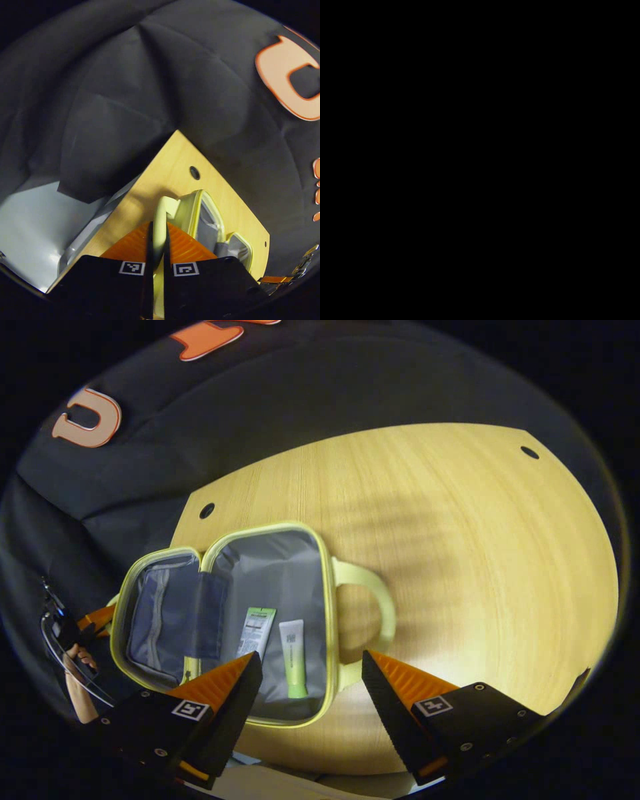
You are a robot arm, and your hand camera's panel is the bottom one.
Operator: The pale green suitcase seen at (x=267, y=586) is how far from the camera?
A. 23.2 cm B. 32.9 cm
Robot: B. 32.9 cm
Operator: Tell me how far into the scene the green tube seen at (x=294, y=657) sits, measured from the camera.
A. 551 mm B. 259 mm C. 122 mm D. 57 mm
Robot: B. 259 mm
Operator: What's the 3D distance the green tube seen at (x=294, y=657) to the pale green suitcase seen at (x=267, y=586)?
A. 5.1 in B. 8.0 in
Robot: A. 5.1 in
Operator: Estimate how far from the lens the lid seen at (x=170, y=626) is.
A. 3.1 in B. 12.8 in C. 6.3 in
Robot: B. 12.8 in
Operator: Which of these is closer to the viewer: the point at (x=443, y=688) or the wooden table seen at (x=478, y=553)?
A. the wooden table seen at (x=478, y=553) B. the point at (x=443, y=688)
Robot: B. the point at (x=443, y=688)
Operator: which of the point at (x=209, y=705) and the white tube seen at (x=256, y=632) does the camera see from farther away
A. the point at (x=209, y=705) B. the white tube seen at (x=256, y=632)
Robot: B. the white tube seen at (x=256, y=632)
